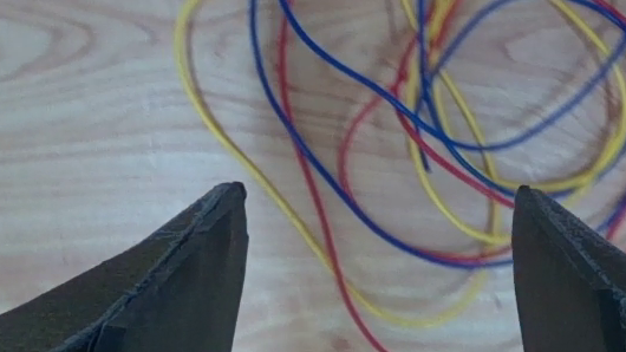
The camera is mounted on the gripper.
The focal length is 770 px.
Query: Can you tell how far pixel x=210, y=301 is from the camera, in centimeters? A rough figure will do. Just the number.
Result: 12
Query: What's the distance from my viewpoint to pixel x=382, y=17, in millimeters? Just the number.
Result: 233
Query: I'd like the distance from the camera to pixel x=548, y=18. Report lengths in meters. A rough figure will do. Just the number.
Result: 0.23
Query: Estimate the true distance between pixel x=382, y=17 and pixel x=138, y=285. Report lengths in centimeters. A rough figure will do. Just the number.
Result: 16
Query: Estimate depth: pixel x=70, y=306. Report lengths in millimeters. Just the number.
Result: 90
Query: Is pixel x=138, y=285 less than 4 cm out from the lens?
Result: No.
